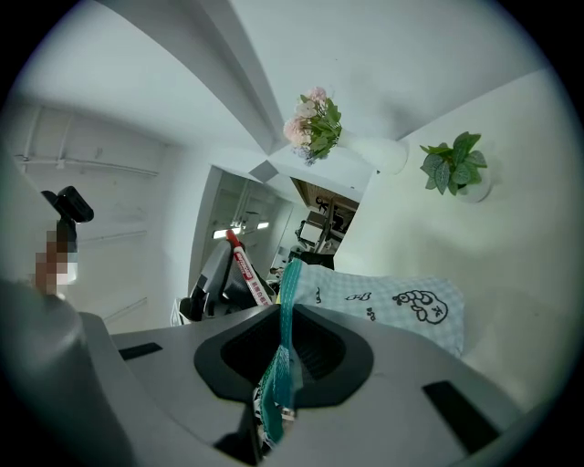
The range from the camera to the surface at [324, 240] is 1.71 m.
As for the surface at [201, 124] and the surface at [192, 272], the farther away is the surface at [192, 272].
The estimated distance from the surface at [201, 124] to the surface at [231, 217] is 3.21 m.
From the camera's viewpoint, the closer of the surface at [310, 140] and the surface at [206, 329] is the surface at [206, 329].
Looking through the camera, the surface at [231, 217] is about 3.71 m away.
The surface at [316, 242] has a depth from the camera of 1.92 m.
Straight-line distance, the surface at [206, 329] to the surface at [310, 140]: 0.40 m.
